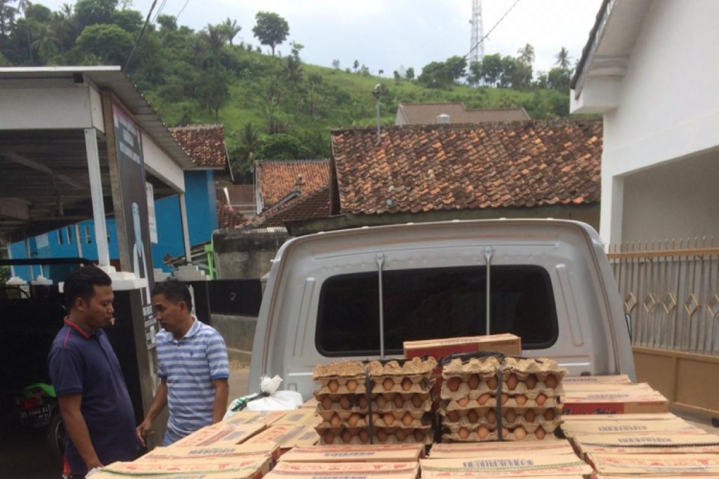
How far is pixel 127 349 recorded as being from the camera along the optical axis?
5.42 m

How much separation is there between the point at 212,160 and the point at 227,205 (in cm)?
948

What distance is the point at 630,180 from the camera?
855 centimetres

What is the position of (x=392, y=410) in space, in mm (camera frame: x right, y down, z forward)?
(114, 587, 1898)

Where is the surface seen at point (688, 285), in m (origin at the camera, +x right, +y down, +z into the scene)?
(3.77, 0.53, 6.34)

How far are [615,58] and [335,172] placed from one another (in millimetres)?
8972

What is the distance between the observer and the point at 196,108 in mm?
71375

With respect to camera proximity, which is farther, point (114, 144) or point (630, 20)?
point (630, 20)

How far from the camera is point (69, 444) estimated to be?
300cm

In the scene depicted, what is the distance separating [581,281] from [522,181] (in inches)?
437

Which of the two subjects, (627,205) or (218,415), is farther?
(627,205)

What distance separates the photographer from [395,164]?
14.8 meters

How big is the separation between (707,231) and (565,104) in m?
67.9

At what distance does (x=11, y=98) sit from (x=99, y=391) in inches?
135

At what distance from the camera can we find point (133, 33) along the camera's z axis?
70.6m

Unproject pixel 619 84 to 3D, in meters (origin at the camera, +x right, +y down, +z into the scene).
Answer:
(3.91, -2.32, 8.30)

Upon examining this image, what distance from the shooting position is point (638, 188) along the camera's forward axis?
8.48 m

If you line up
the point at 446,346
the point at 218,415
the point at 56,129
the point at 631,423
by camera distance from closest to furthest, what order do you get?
the point at 631,423
the point at 446,346
the point at 218,415
the point at 56,129

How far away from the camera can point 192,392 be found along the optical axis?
3.16 metres

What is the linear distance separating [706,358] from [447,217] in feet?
24.0

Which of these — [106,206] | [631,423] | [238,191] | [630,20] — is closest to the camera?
[631,423]

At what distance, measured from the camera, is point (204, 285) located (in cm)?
960

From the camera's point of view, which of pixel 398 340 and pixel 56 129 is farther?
pixel 56 129
